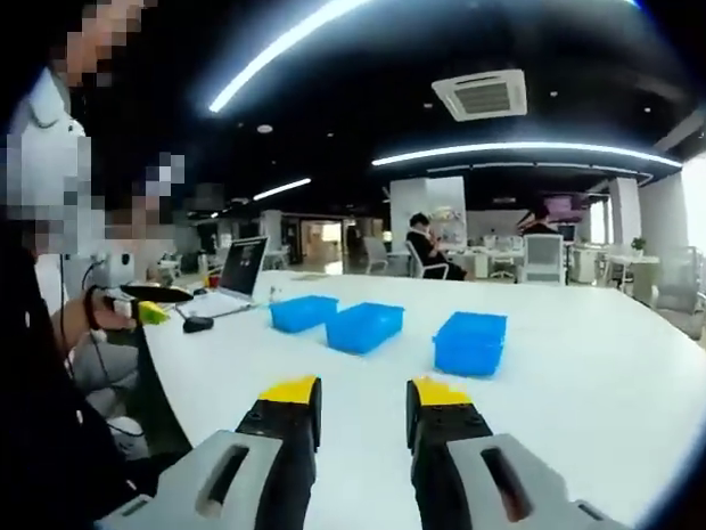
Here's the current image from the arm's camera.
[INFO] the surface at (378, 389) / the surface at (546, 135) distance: 3907 mm
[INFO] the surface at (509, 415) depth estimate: 208 mm
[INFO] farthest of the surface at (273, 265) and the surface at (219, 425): The surface at (273, 265)
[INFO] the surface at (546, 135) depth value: 2238 mm
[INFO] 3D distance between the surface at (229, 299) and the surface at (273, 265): 4326 mm
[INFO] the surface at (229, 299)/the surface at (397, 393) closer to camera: The surface at (397, 393)
